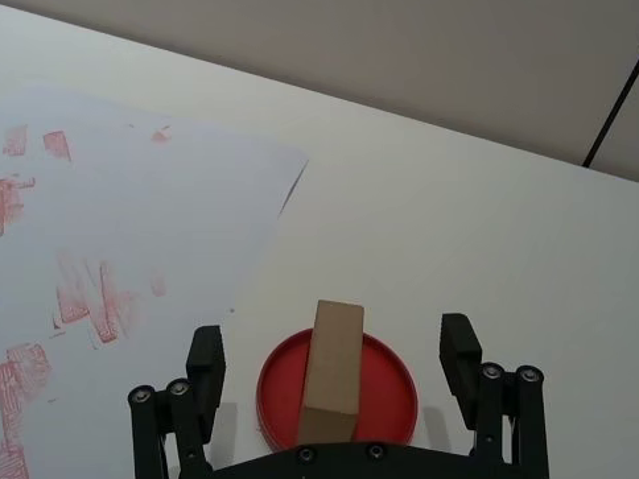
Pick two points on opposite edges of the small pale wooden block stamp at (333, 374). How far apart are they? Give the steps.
True size: about 1.8 cm
Edges: (307, 371), (359, 377)
Size in pixels = sqrt((359 - 307)^2 + (377 - 371)^2) = 52 px
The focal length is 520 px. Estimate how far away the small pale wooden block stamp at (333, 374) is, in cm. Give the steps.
Depth = focal length * true size / size in pixels = 520 * 1.8 / 52 = 18.0 cm
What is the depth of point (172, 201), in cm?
29.0
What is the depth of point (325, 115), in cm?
37.2
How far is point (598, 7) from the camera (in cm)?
30.6
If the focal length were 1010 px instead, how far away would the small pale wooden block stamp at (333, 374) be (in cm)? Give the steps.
Depth = focal length * true size / size in pixels = 1010 * 1.8 / 52 = 35.0 cm
